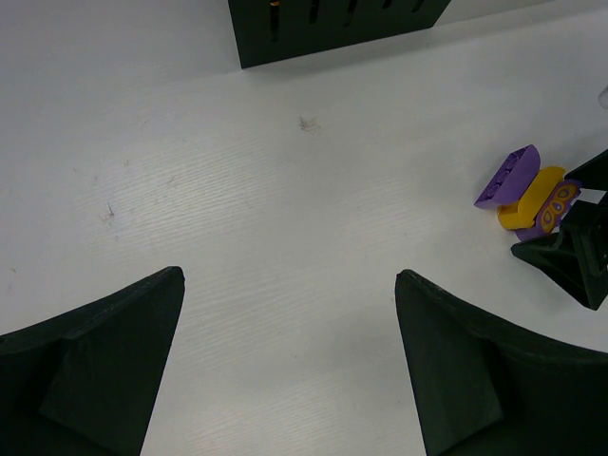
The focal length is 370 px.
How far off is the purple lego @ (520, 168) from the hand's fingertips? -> 27.5cm
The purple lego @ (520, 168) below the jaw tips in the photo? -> no
